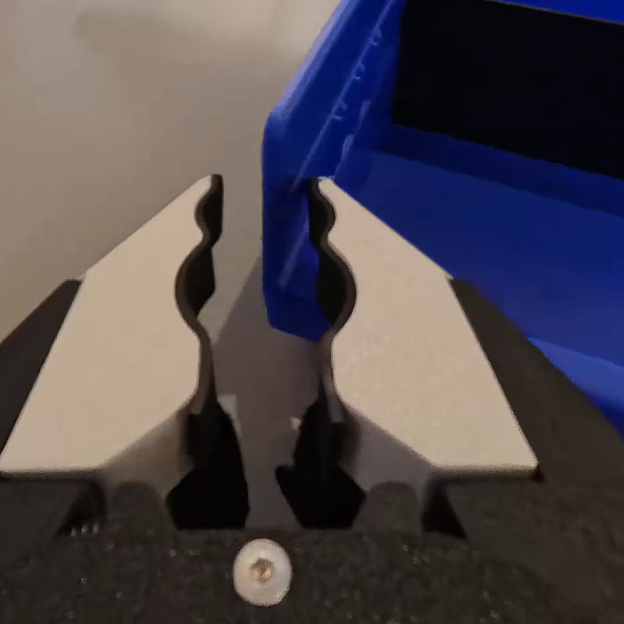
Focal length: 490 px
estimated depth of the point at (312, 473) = 18 cm
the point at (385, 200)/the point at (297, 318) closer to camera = the point at (297, 318)
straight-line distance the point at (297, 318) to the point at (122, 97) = 19 cm
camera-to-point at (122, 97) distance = 26 cm
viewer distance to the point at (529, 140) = 24 cm
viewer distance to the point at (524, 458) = 7 cm
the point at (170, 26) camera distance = 30 cm
